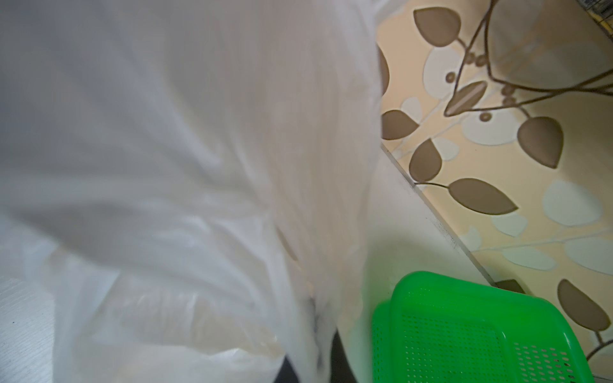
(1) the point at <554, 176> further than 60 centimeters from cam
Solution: no
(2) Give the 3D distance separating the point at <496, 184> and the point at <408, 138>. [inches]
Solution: 7.2
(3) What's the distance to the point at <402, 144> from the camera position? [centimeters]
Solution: 48.5
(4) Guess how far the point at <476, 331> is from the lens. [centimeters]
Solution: 39.5
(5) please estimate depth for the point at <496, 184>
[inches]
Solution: 16.3
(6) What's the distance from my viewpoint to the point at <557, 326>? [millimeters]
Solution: 358
